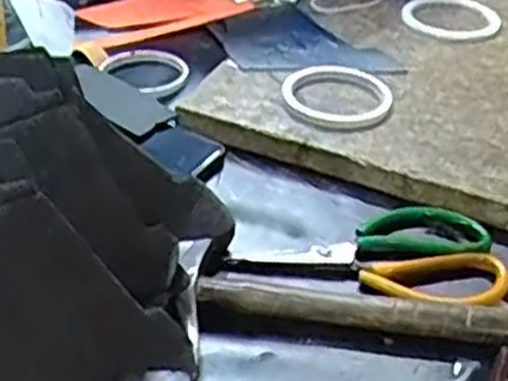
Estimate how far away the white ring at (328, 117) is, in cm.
71.1
